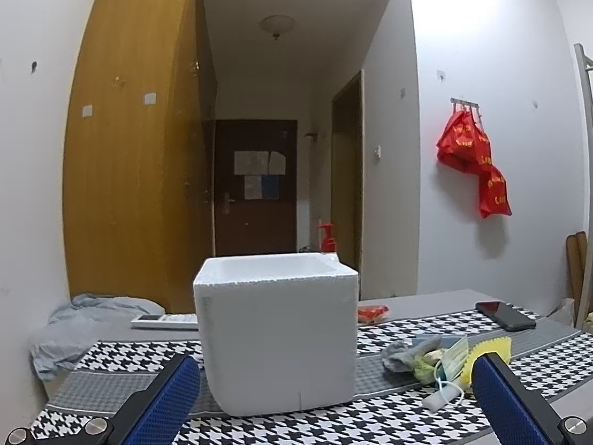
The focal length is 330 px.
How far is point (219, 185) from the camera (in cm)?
382.4
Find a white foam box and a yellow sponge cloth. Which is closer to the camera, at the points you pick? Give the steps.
White foam box: at (277, 317), depth ≈ 33.4 cm
Yellow sponge cloth: at (500, 341), depth ≈ 43.9 cm
Compare the depths: 33.4 < 43.9
Answer: white foam box
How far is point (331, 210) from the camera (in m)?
3.155
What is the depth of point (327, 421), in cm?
34.1
